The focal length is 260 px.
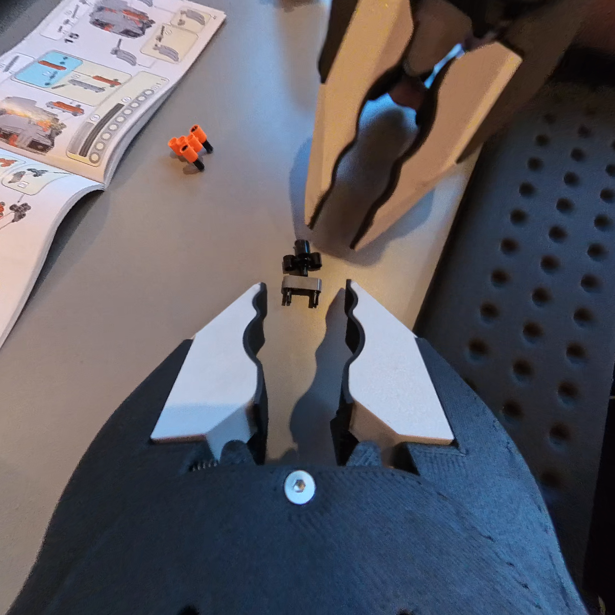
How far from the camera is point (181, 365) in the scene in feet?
0.270

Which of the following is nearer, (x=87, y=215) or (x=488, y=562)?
(x=488, y=562)

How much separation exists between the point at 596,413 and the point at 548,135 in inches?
6.81

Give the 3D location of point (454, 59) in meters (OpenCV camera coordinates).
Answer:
(0.061, -0.104, 0.108)

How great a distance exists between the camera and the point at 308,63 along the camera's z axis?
20.7cm

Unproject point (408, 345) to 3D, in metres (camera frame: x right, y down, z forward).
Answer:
(0.035, 0.013, 0.090)

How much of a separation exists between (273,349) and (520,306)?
0.451ft

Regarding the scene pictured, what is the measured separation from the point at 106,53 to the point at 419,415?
317mm

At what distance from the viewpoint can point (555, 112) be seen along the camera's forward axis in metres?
0.176

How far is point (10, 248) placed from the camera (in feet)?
0.481

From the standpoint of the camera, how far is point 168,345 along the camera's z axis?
0.483 ft

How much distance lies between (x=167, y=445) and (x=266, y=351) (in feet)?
0.288

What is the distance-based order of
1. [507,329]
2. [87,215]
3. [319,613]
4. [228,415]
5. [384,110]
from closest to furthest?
[319,613], [228,415], [507,329], [87,215], [384,110]

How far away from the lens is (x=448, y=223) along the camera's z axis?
17.5cm

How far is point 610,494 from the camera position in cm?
12.3

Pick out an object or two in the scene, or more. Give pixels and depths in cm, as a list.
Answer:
- black studded mat [549,266]: 14.6 cm
- black cross connector [302,258]: 15.6 cm
- open instruction booklet [83,83]: 18.4 cm

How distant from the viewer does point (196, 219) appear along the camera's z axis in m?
0.168

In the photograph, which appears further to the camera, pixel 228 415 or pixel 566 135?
pixel 566 135
